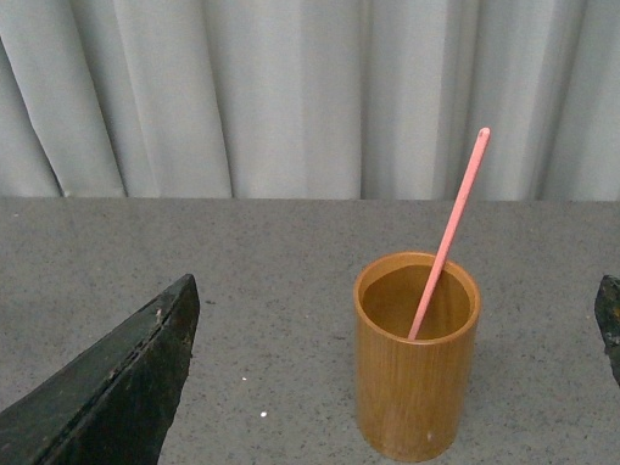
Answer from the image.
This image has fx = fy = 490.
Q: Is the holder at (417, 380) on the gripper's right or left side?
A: Right.
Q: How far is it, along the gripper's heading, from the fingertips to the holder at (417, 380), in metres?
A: 0.117 m.
